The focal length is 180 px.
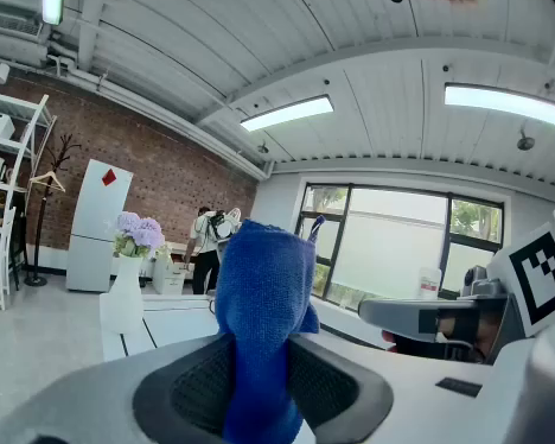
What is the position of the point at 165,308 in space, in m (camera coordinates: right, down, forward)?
(-0.391, 0.296, 0.508)

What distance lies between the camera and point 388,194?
114.48 inches

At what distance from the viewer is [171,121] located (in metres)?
2.242

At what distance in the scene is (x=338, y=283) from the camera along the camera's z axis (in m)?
2.925

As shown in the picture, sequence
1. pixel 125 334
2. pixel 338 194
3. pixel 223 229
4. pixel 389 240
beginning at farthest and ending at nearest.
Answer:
pixel 338 194 → pixel 389 240 → pixel 223 229 → pixel 125 334

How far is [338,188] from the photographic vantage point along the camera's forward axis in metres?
3.375

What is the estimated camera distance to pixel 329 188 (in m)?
3.484

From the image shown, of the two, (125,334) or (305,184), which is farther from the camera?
(305,184)

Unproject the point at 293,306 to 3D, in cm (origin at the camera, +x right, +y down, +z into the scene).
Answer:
(0.9, 4.5, 8.8)

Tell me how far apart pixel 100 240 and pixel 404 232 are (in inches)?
163.94

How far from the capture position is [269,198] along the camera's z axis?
391.1 centimetres

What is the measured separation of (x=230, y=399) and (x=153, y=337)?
447mm

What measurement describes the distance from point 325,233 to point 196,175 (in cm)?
255.3

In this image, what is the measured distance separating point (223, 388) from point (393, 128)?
281.6 centimetres

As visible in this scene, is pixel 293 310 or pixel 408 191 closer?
pixel 293 310

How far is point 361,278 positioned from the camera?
2760 millimetres

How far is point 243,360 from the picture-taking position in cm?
7.5

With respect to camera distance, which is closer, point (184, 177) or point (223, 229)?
point (223, 229)

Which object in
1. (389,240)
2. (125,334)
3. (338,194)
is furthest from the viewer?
(338,194)

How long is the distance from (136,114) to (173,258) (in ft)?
7.329

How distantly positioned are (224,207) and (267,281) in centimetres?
360.0

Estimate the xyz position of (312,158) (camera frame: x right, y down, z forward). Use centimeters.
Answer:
(67.2, -121.5, 337.9)

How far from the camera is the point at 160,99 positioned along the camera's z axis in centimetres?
221.5
